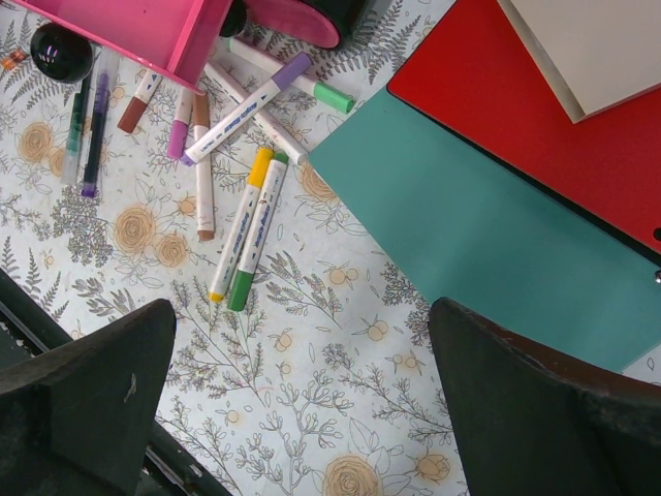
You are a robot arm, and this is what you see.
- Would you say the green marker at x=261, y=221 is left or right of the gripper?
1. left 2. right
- 1. left
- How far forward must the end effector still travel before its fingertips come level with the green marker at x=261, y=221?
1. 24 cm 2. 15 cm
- 2. 15 cm
